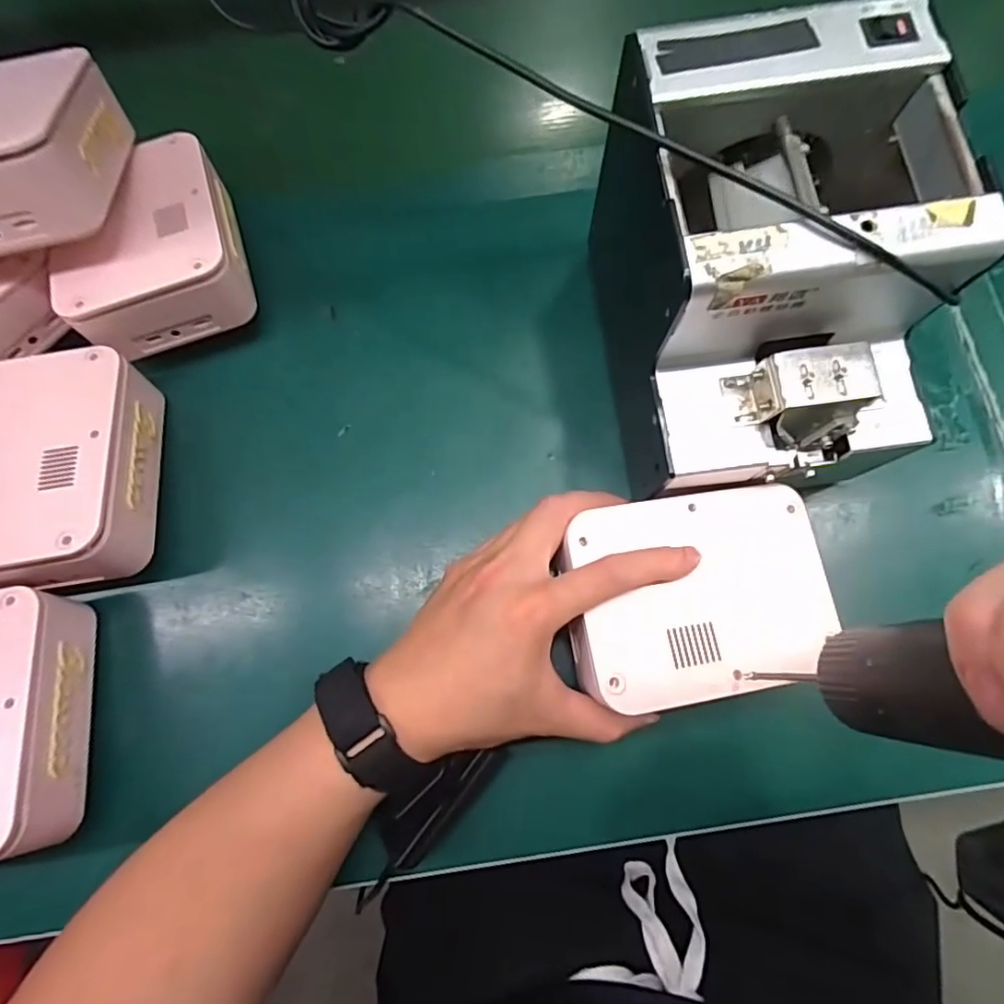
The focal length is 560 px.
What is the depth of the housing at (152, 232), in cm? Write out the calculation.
Edges: (139, 143), (203, 339)
Physical span ≈ 12.6 cm
Apparent span = √((203 − 139)² + (339 − 143)²) = 206 px
Distance = focal length × physical span / apparent span = 560 × 12.6 / 206 = 34.3 cm
